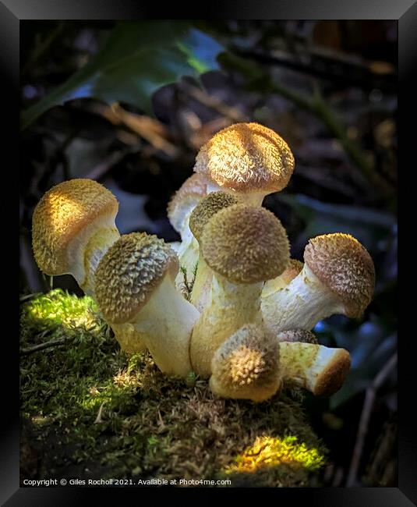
* **the mushroom at [235, 274] range from camera (centimeters):** 22.6
* **max dimension of the mushroom cap at [246, 159] (centimeters):** 3.2
* **distance from camera to the mushroom cap at [246, 159] (centimeters):** 25.8
* **the mushroom cap at [246, 159]–the mushroom at [235, 274] distance (centimeters):** 4.9
